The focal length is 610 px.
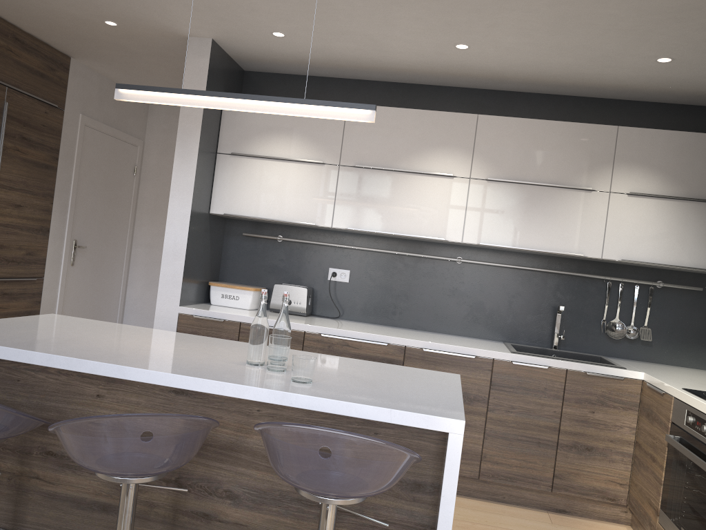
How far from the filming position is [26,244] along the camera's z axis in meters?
4.31

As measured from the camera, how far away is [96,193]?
200 inches

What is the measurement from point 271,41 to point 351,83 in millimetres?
730

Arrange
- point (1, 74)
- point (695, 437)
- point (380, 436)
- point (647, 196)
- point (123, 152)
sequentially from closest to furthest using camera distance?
point (380, 436), point (695, 437), point (647, 196), point (1, 74), point (123, 152)

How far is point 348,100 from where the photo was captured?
421 centimetres

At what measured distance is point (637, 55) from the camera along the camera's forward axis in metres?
3.19

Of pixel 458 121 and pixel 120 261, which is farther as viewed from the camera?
pixel 120 261

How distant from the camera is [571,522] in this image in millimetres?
3300

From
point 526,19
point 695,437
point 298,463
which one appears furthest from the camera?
point 526,19

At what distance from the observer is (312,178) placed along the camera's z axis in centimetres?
391

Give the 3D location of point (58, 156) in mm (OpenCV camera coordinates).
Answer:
(-2185, -807, 4543)

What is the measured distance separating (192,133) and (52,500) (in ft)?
7.55

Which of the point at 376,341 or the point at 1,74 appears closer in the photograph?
the point at 376,341

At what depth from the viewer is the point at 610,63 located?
3336 millimetres

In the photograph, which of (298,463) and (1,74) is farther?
(1,74)

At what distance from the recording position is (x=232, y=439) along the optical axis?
201cm

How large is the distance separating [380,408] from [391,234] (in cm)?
217

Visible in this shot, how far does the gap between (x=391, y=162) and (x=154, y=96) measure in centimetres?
184

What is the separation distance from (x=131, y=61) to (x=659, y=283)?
3.92 meters

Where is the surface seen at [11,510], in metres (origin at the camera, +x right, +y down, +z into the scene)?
(-1.19, 0.86, 2.13)

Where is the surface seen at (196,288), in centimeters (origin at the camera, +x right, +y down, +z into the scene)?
(-101, 15, 397)

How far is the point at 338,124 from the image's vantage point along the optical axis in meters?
3.89

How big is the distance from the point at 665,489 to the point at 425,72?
2.68 meters
